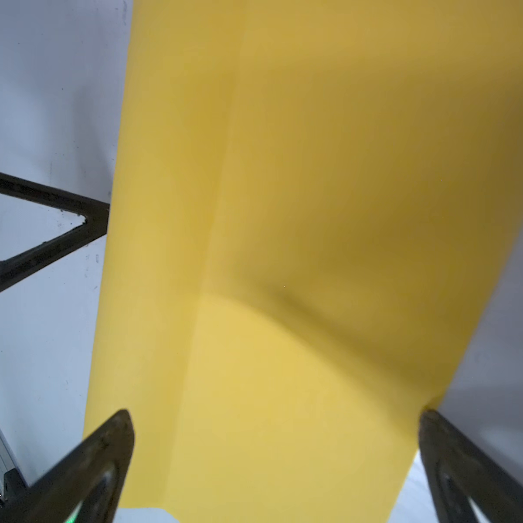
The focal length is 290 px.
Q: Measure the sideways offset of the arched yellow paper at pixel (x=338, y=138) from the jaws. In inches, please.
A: 0.9 in to the right
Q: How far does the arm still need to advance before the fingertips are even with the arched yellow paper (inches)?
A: 1.8 in
